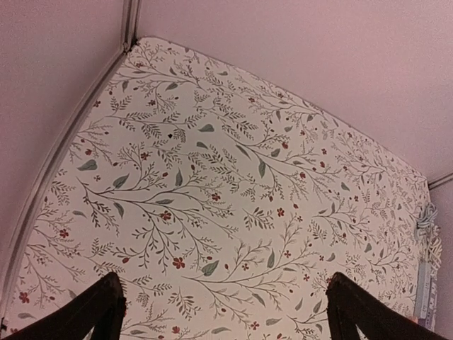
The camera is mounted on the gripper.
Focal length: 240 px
To be in line with the floral cloth at (208, 185), the fingertips should slide 2.8 cm to the left.
